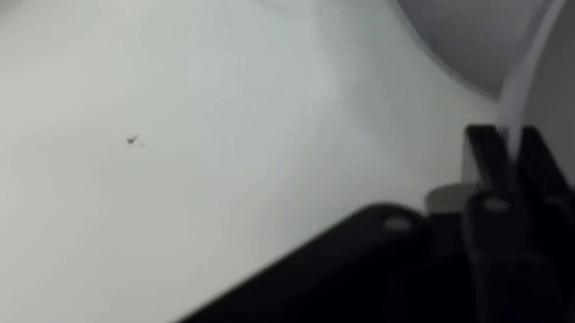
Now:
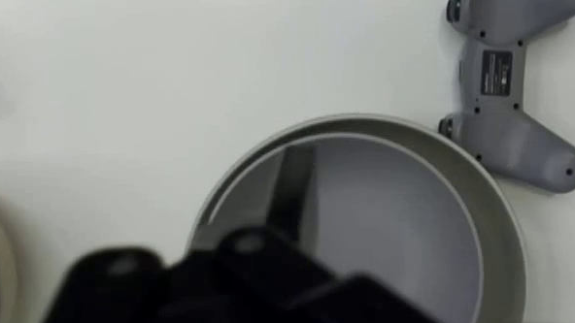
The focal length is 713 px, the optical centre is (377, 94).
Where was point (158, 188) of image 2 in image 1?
out of view
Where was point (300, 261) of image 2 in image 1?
on the gripper
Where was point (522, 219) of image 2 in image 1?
out of view
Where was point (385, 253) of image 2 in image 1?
out of view
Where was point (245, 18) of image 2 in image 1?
[21, 233]
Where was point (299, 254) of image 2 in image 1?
on the gripper
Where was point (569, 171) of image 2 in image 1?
out of view
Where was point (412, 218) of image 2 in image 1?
out of view
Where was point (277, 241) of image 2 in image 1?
on the gripper
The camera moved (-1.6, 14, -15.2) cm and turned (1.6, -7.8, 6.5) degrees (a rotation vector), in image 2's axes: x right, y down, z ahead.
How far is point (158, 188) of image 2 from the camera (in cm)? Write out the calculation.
In image 1: out of view, so can't triangulate
Depth ~ 49.1 cm
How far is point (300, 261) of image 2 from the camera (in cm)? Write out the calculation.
In image 1: it moves with the camera, so can't triangulate
Depth ~ 11.1 cm
